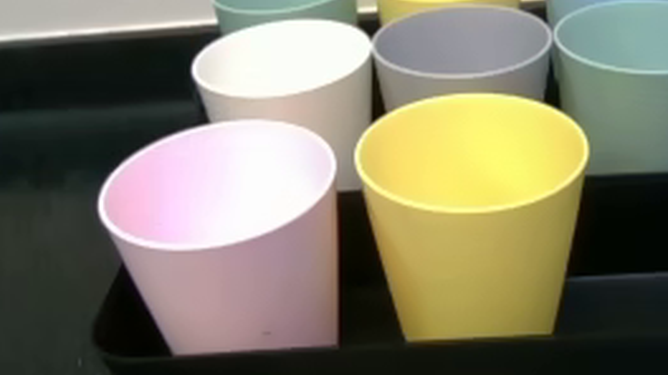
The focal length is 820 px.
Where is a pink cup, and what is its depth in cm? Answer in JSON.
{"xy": [216, 203], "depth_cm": 28.6}
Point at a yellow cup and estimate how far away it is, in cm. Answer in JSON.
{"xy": [469, 160], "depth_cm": 29.8}
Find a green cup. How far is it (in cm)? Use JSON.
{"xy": [649, 51], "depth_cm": 35.8}
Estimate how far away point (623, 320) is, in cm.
31.7
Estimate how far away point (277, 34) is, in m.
0.36
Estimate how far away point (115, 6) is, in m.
0.49
